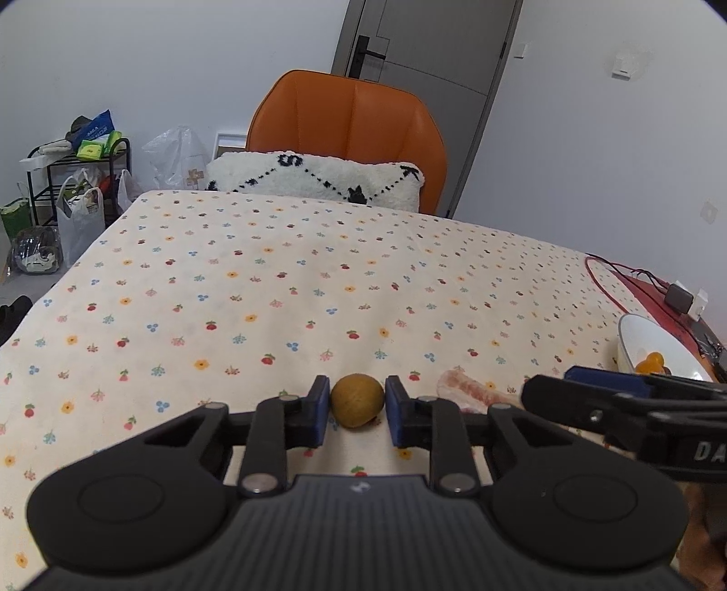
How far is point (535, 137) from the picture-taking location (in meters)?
1.25

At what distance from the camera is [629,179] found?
31.68 inches

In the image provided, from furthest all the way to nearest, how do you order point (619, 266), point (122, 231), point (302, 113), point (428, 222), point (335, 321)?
point (302, 113), point (619, 266), point (428, 222), point (122, 231), point (335, 321)

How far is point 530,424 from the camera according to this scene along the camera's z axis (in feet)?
0.27

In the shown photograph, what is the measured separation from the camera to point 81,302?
171 millimetres

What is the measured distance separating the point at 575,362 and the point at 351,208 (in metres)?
0.29

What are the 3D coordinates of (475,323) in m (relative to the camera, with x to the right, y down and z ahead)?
(0.092, 0.016, 0.256)

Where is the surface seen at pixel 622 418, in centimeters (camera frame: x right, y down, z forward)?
(10.1, 4.4, 9.4)

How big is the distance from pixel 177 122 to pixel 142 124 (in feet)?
0.68

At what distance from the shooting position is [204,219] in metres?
0.29

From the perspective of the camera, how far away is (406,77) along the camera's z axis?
4.676 ft

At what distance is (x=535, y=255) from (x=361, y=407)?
39.1cm

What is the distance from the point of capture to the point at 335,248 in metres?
0.30

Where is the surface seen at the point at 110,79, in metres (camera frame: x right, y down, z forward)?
(-1.275, -1.149, 1.076)

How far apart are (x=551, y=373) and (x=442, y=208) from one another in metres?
1.88

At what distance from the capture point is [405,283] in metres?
0.28

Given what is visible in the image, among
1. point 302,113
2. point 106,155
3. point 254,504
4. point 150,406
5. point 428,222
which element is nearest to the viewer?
point 254,504

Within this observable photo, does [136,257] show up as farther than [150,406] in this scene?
Yes

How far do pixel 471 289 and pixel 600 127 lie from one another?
1.19 m

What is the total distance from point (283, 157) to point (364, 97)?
300mm

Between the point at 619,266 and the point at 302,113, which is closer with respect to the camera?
the point at 619,266

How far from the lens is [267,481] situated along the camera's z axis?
0.199 feet

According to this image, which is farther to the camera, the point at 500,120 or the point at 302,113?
the point at 500,120
